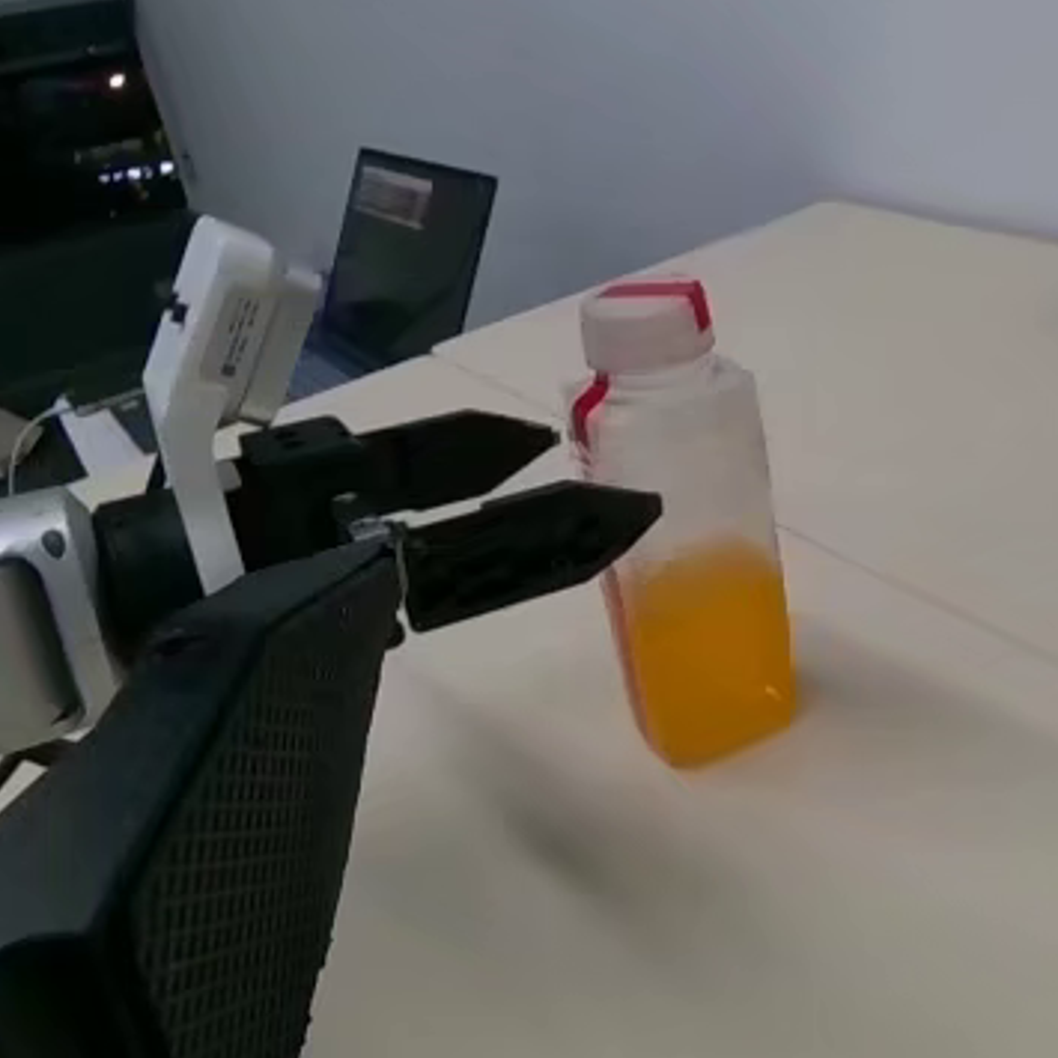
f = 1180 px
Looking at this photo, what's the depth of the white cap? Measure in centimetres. about 33.3 cm
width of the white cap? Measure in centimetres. about 2.5 cm
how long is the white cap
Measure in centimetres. about 3.7 cm
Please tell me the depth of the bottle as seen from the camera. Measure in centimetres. about 33.7 cm
